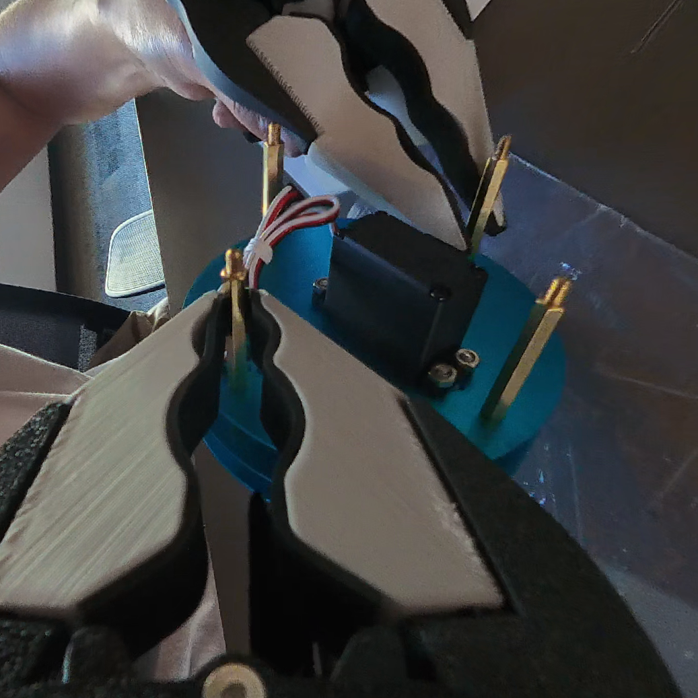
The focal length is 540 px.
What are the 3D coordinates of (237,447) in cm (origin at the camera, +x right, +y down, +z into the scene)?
(-3.1, 2.7, 14.4)

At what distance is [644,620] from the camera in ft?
0.642

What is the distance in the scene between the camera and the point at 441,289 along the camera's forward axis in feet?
0.475

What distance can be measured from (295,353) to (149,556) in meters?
0.051

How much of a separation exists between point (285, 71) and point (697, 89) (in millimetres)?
148

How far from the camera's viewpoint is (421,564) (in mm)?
71

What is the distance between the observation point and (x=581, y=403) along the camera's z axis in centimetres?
21.8

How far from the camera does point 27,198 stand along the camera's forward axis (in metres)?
1.917

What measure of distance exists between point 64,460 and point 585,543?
0.613 ft

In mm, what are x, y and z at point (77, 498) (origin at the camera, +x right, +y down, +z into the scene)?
(-38, 21, 70)

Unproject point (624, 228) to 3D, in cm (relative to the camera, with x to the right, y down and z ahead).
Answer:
(9.6, -4.4, 22.3)

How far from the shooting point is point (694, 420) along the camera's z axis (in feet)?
0.659

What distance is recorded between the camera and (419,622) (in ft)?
0.213

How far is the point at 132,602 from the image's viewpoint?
0.063 metres

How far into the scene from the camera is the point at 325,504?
0.251 ft
